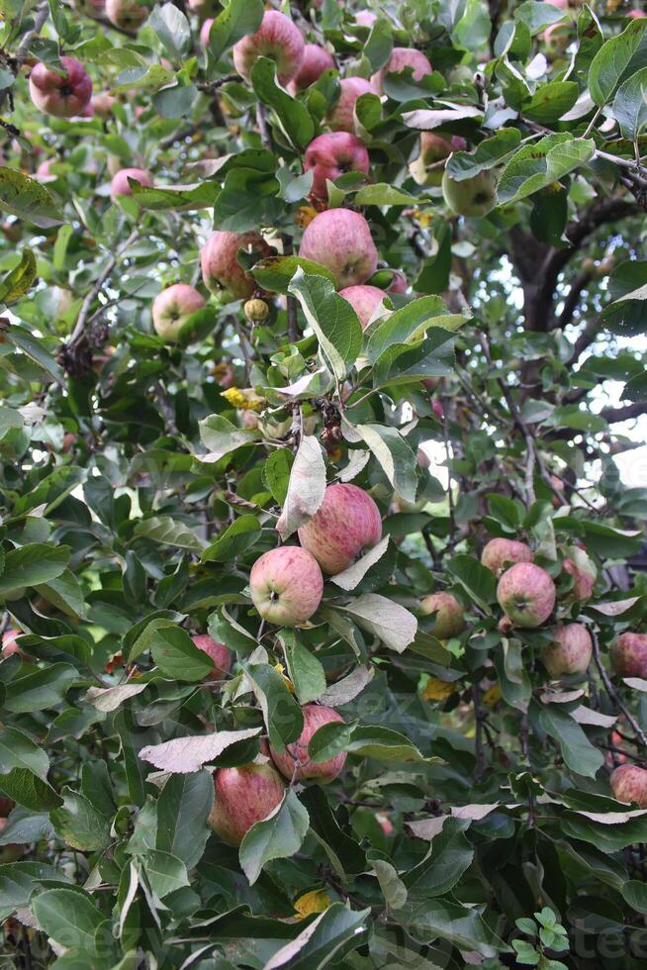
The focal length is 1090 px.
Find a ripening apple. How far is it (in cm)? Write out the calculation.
Position in the image: (341, 528)
Edges: (320, 565), (364, 491)
Size in pixels = √((364 − 320)² + (565 − 491)²) = 86 px
True size ≈ 7.3 cm
Distance = focal length × true size / size in pixels = 1090 × 7.3 / 86 = 92.5 cm
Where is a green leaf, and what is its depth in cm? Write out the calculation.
Position in the image: (361, 743)
Edges: (311, 739), (419, 751)
Size in pixels = √((419 − 311)² + (751 − 739)²) = 109 px
True size ≈ 8.3 cm
Distance = focal length × true size / size in pixels = 1090 × 8.3 / 109 = 83.0 cm
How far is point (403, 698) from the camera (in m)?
1.213
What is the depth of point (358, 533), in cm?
91.1
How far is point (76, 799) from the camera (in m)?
0.860
